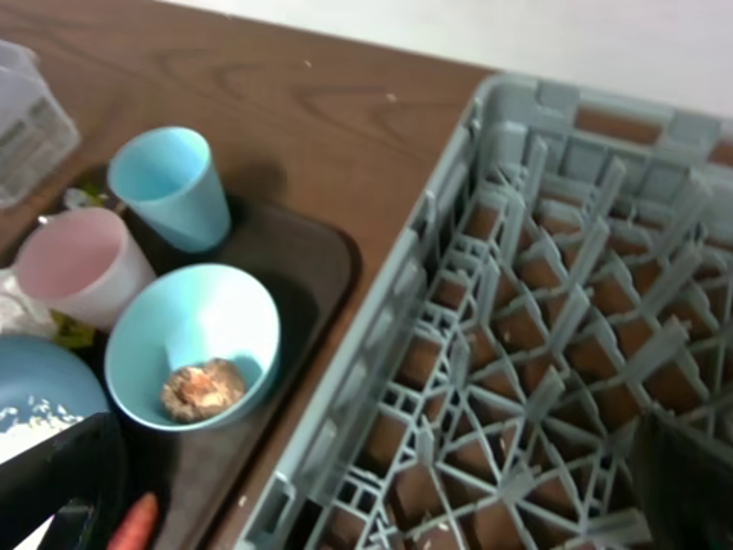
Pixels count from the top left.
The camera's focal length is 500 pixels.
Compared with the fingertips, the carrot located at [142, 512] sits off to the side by 0.152 m left.
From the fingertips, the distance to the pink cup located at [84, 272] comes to 0.336 m.
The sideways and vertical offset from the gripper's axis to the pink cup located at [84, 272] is 0.213 m left and 0.076 m down.
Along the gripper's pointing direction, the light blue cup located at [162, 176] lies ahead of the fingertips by 0.329 m.
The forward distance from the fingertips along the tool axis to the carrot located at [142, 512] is 0.148 m.
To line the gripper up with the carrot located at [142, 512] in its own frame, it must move 0.197 m down.
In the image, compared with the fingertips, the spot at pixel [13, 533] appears lower.
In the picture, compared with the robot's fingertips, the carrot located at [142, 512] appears lower.
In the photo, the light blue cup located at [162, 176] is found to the left of the gripper.
